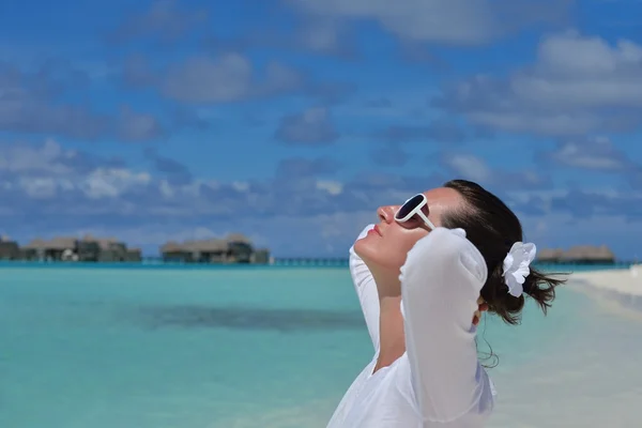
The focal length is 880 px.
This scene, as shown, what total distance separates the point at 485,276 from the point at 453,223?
334 millimetres

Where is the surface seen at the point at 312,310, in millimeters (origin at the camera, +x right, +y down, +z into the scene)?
(-218, 2628, 24000)

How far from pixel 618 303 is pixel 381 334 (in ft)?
80.9

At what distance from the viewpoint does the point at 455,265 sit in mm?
1533

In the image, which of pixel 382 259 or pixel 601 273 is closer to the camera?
pixel 382 259

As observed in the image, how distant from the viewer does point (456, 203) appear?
6.41 feet

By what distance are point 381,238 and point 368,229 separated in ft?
1.14

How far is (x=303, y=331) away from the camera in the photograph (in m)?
17.5

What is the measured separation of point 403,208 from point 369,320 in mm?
619

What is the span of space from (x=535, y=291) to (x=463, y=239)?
21.4 inches

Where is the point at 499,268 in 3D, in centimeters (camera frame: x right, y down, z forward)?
(39, 12, 192)

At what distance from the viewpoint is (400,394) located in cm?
179

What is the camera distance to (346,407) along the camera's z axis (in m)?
2.00

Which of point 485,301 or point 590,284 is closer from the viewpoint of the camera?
point 485,301

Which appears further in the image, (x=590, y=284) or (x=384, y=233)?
(x=590, y=284)

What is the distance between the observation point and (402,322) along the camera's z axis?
1964 mm

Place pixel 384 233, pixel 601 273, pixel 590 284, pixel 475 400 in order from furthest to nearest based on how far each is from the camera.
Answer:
pixel 601 273
pixel 590 284
pixel 384 233
pixel 475 400

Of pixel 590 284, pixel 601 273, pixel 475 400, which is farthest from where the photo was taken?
pixel 601 273

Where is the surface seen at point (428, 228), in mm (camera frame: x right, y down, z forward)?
(236, 32, 1944)

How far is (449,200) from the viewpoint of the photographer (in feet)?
6.43

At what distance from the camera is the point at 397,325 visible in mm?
1973

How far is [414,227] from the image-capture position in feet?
6.41

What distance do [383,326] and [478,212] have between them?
34 centimetres
